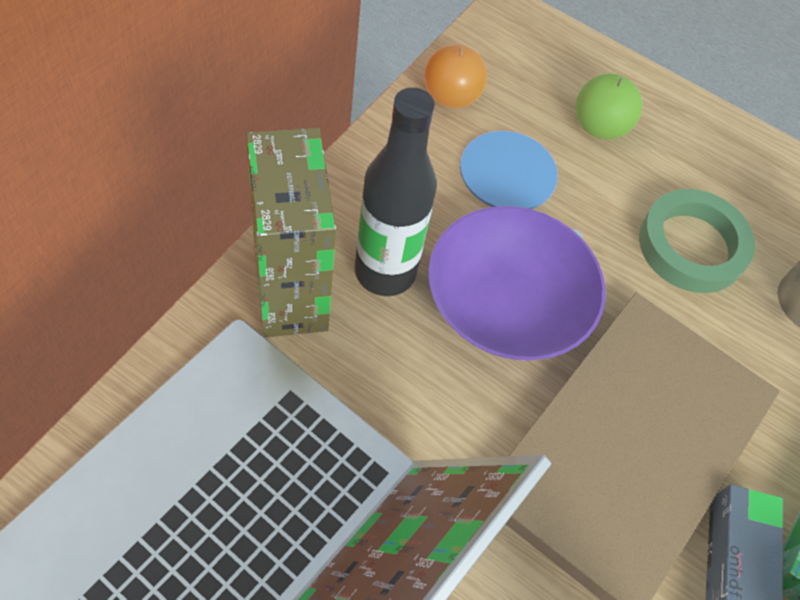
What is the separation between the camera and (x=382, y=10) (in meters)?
2.21

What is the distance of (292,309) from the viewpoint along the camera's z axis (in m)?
0.75

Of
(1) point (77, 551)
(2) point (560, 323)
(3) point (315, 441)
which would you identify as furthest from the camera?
(2) point (560, 323)

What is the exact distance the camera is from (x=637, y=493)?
0.73 m

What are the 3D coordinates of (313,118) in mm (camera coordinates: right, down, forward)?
(-131, -275, 1334)

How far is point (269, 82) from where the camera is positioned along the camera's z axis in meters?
1.15

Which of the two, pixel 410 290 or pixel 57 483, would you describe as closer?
pixel 57 483

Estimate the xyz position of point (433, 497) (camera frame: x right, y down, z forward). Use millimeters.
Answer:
(24, 144, 641)

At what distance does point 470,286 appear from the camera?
0.84 meters

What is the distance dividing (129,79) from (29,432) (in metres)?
0.50

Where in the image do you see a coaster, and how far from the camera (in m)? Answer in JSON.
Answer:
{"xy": [508, 170], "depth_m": 0.912}

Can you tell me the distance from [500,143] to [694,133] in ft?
0.73

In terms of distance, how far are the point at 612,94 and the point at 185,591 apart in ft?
2.04

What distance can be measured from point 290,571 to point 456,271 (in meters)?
0.31

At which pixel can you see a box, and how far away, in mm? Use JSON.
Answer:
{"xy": [291, 230], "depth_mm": 654}

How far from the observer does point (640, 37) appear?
2.26m

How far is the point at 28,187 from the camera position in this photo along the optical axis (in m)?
0.85

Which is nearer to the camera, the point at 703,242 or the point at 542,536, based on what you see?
the point at 542,536

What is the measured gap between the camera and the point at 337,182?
2.908 feet
